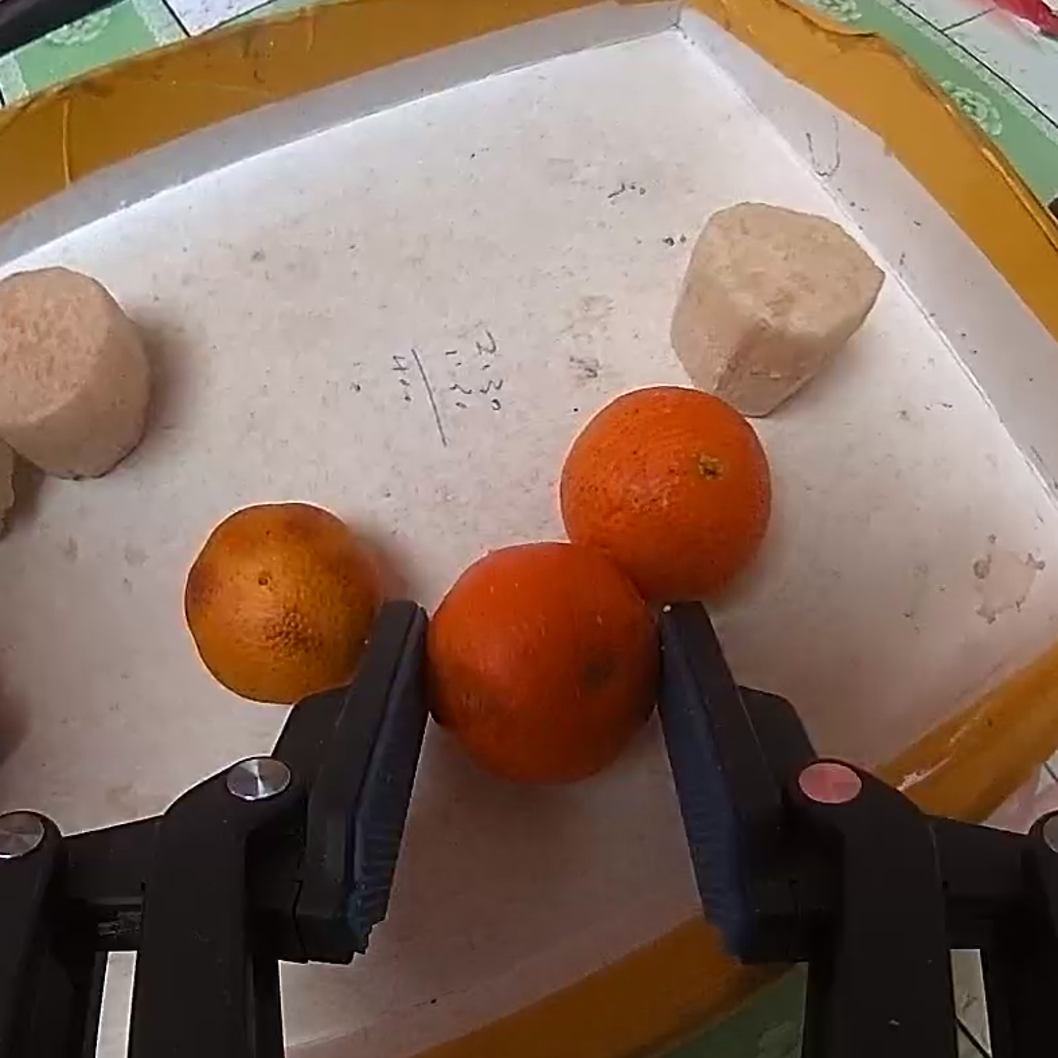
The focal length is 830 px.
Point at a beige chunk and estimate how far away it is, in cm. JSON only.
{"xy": [781, 287], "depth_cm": 13.6}
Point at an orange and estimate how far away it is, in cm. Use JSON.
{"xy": [542, 644], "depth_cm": 10.5}
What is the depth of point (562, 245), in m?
0.178
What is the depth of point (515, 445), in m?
0.156
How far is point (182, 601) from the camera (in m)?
0.139
